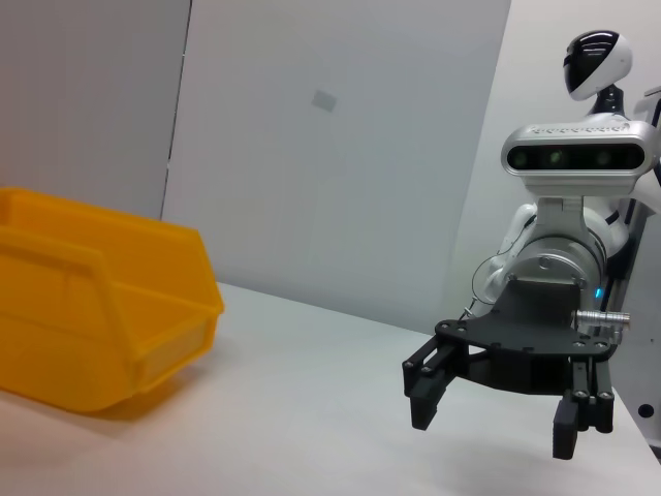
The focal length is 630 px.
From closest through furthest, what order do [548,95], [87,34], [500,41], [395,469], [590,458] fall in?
[395,469], [590,458], [87,34], [500,41], [548,95]

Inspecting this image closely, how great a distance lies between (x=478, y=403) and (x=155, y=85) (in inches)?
20.66

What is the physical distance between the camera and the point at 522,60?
2.245 metres

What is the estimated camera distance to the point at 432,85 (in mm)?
773

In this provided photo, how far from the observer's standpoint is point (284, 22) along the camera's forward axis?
793 millimetres

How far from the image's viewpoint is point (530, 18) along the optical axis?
7.256ft

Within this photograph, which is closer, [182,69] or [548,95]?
[182,69]

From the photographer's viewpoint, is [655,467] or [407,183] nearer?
[655,467]

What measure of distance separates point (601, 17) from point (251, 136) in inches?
72.11

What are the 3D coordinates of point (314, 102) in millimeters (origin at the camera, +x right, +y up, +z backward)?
(-12, 188, -801)

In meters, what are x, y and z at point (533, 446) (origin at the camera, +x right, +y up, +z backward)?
(0.173, -0.162, -0.524)

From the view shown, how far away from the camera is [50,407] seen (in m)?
0.437

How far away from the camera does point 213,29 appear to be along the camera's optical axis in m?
0.811

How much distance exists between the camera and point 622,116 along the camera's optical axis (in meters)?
1.854

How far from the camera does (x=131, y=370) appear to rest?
1.345ft

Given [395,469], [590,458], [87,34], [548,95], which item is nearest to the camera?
[395,469]

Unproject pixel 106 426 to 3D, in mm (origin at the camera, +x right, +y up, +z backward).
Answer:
(-146, -118, -427)

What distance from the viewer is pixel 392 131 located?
78.8 cm

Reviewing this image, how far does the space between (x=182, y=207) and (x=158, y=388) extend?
0.398m

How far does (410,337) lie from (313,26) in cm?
40.2

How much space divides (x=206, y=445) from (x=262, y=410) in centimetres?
7.3

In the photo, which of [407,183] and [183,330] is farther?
[407,183]

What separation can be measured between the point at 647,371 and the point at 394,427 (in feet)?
5.251
